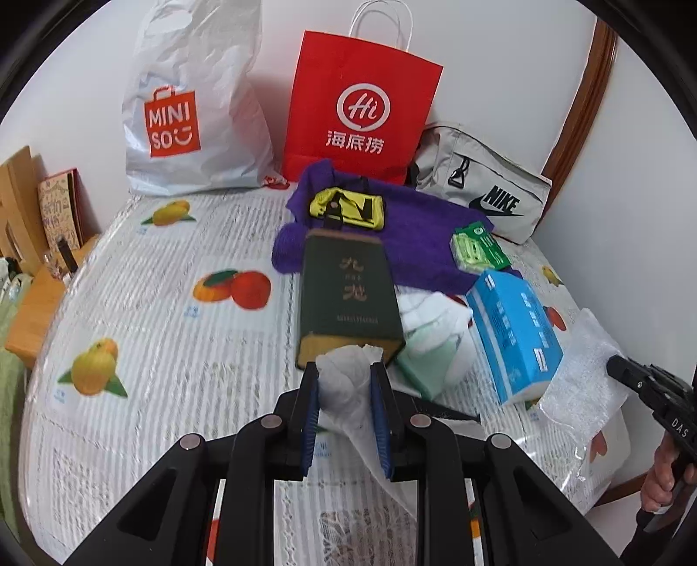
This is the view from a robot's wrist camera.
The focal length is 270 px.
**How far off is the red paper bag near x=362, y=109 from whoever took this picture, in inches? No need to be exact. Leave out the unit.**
14

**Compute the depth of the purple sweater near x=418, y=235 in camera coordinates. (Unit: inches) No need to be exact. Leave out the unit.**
16

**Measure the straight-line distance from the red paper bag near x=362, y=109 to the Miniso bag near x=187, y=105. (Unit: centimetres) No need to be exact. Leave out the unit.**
26

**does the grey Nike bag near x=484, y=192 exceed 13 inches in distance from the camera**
yep

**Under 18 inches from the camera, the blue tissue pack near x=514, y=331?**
yep

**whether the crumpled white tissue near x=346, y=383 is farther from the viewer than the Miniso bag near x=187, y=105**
nope

